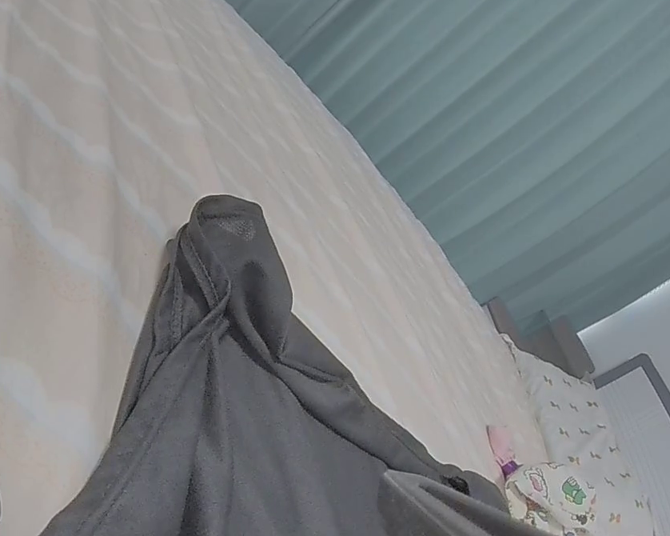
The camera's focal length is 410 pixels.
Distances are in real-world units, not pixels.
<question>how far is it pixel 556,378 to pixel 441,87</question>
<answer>1034 millimetres.</answer>
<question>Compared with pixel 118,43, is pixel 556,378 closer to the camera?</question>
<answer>No.</answer>
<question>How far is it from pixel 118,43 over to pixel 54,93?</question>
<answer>167 millimetres.</answer>
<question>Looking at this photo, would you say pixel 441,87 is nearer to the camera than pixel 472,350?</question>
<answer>No.</answer>
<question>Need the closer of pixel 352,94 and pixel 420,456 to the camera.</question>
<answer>Pixel 420,456.</answer>
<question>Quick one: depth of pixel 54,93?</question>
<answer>238 millimetres.</answer>
